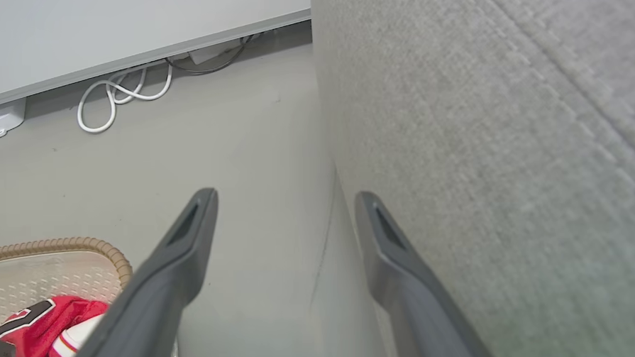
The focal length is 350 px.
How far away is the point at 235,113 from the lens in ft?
1.926

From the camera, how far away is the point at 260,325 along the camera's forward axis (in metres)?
0.381

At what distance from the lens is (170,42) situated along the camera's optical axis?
0.595m

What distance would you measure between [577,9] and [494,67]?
2.3cm

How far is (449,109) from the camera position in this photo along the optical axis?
0.394ft

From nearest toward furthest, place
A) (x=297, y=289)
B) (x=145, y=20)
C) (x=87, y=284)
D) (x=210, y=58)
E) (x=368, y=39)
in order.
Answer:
(x=368, y=39), (x=87, y=284), (x=297, y=289), (x=145, y=20), (x=210, y=58)

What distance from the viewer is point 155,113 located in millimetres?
616

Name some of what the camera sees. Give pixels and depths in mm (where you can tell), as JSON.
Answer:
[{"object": "basket", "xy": [14, 253], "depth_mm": 275}, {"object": "looped white cable", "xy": [120, 96]}, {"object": "seat", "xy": [547, 106], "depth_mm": 88}, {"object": "clothing", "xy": [43, 335], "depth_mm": 309}]

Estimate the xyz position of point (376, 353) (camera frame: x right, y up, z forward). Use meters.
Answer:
(0.059, -0.178, 0.354)

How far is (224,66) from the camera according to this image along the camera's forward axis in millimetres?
666

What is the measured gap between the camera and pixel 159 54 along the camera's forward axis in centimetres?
60.7

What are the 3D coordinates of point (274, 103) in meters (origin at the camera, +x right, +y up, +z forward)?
(-0.074, 0.128, 0.590)

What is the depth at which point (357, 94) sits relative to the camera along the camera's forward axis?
0.666ft

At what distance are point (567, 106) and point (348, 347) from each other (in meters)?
0.338

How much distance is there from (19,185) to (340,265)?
566 mm

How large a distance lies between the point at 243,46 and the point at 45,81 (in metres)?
0.373

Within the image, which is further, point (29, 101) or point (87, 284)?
point (29, 101)

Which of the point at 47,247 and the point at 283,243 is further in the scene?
the point at 283,243
